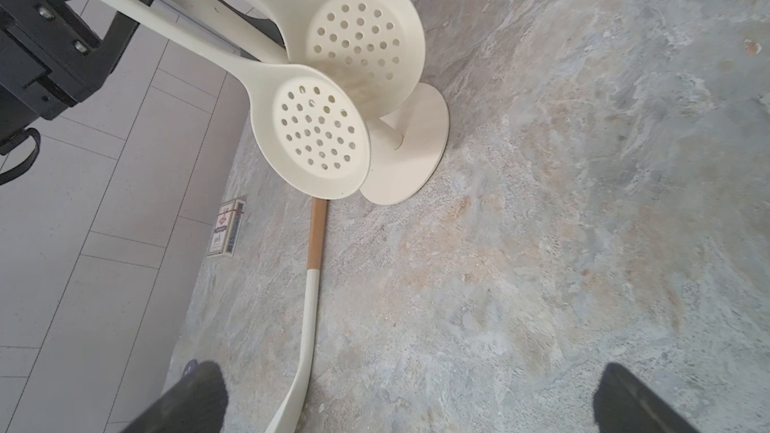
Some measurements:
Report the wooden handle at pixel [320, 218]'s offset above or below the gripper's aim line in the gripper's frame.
Move 0.186 m down.
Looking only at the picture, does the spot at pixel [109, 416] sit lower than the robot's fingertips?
Yes.
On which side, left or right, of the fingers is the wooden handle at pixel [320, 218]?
Left for the wooden handle at pixel [320, 218].
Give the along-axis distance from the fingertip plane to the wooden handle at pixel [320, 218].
Approx. 0.336 m.
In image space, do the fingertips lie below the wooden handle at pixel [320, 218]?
Yes.
